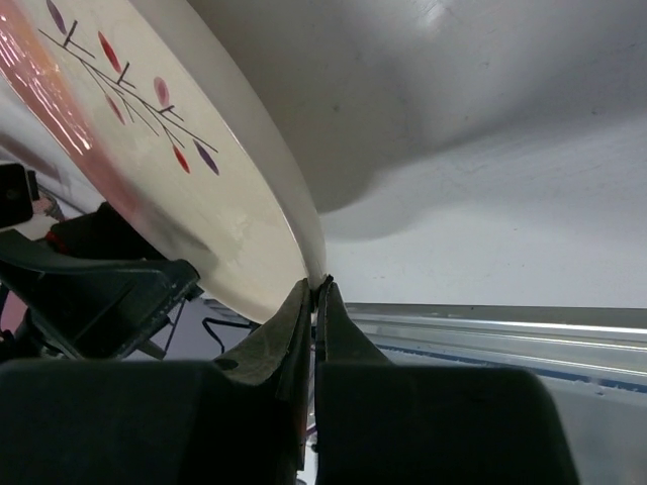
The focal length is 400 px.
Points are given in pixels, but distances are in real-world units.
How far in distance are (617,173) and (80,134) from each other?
0.23 metres

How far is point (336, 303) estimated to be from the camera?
117 millimetres

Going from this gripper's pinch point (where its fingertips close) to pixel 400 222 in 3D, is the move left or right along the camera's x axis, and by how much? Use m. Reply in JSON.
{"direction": "right", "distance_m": 0.037}

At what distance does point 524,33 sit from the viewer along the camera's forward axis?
0.09m

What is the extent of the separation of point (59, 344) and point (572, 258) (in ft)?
0.83

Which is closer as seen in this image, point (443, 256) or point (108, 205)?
point (443, 256)

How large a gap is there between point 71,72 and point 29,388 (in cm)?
17.1

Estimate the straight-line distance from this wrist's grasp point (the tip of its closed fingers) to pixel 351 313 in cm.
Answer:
20.6

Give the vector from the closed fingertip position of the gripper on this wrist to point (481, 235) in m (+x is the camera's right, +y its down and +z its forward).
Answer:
(0.066, -0.020, 0.010)

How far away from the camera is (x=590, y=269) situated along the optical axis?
0.475ft

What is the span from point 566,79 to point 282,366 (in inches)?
3.48

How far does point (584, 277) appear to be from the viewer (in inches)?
5.94

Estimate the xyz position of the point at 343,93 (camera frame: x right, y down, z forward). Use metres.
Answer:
(0.004, -0.047, 0.126)

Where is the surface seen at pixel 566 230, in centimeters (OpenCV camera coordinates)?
(7.9, -0.3, 13.3)

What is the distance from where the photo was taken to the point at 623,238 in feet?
0.41

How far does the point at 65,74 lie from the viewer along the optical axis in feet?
0.54

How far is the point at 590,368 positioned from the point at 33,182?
1.239 feet

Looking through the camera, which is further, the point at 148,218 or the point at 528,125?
the point at 148,218

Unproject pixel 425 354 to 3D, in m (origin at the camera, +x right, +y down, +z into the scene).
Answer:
(0.081, 0.098, 0.342)

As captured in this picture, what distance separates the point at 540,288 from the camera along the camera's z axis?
6.80 inches

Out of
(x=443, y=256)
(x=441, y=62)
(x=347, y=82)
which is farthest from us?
(x=443, y=256)

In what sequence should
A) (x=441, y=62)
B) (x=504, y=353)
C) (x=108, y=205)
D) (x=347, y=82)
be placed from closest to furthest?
1. (x=441, y=62)
2. (x=347, y=82)
3. (x=504, y=353)
4. (x=108, y=205)

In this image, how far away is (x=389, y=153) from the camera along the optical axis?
141mm

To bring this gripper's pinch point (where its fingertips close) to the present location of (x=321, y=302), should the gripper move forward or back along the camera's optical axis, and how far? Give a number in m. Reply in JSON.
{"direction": "back", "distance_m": 0.031}

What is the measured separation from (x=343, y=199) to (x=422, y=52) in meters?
0.09

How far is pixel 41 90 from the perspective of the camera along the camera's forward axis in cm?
18.4
